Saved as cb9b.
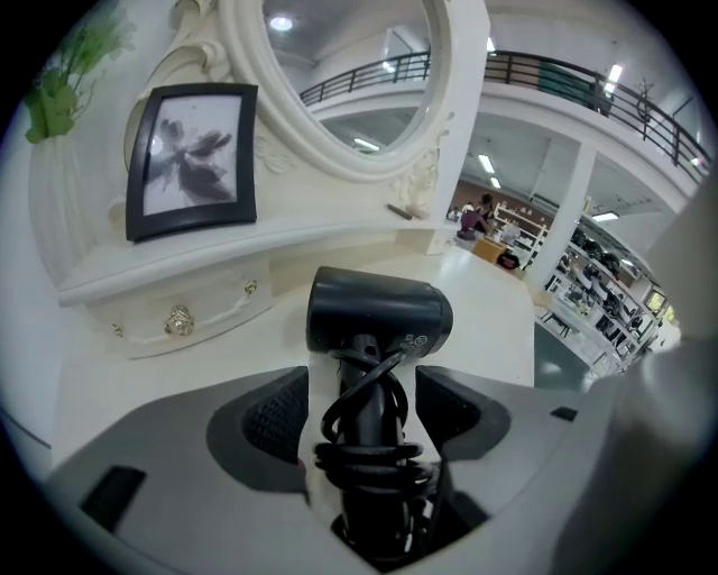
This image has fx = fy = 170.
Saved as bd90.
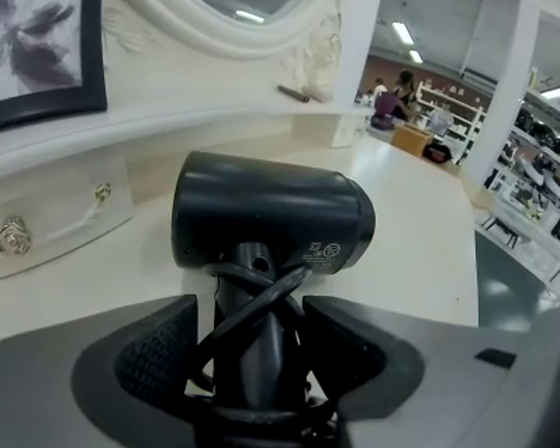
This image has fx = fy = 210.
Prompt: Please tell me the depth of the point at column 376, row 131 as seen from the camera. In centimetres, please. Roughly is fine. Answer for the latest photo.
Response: 236 cm

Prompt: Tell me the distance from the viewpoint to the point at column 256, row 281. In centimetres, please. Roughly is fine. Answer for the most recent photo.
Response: 10 cm

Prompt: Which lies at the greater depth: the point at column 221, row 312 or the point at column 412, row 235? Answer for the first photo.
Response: The point at column 412, row 235

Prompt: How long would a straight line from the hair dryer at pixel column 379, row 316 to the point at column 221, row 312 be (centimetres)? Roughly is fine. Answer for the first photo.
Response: 14 cm

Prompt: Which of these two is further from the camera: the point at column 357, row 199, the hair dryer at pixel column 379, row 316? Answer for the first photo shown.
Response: The point at column 357, row 199

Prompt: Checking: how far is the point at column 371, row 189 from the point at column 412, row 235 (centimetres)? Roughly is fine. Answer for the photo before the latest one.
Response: 17 cm

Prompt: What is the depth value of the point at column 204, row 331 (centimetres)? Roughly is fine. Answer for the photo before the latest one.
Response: 12 cm

